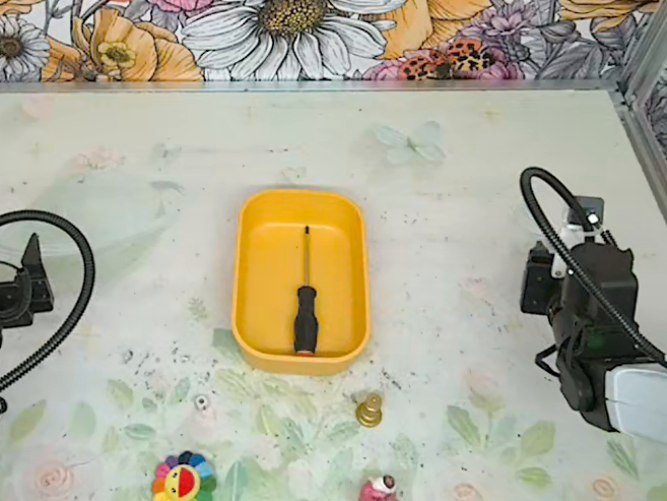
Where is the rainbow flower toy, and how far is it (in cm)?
(184, 484), 82.9 cm
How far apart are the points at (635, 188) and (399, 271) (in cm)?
40.3
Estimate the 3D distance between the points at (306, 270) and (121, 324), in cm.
24.8
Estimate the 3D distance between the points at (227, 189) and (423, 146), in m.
0.31
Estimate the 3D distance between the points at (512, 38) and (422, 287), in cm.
45.1
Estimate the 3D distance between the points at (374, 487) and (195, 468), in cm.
19.3
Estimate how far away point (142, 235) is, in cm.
106.3
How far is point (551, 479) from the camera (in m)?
0.85
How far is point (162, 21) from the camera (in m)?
1.19
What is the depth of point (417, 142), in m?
1.17
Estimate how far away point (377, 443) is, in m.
0.88
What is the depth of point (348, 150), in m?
1.16
